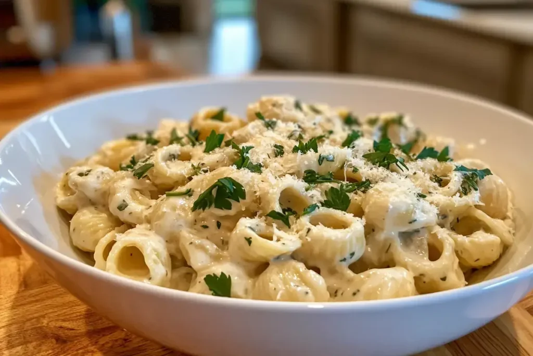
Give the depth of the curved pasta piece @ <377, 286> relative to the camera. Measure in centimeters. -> Maybe 30.0 cm.
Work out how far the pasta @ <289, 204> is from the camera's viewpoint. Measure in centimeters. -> 33.6 cm.
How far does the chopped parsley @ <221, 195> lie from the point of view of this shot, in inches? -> Estimated at 12.6 in.
